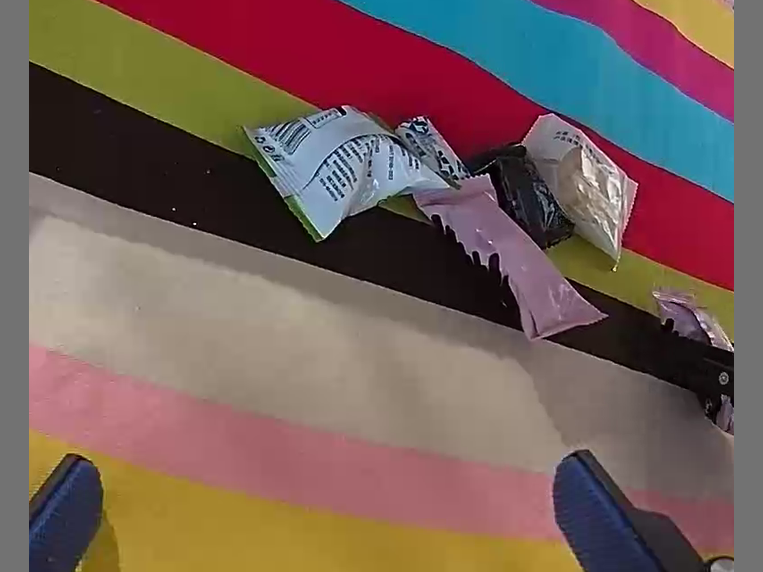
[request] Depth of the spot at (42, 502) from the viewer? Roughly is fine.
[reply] 8 cm.
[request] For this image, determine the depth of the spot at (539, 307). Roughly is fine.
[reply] 19 cm.
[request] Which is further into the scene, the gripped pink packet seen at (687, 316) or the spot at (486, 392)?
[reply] The gripped pink packet seen at (687, 316).
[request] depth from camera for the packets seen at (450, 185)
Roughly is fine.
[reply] 22 cm.
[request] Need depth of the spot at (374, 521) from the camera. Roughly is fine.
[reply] 13 cm.
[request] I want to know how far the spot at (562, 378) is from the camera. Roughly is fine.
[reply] 20 cm.
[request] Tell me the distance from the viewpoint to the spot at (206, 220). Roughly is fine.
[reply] 17 cm.
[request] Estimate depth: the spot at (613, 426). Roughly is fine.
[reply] 19 cm.
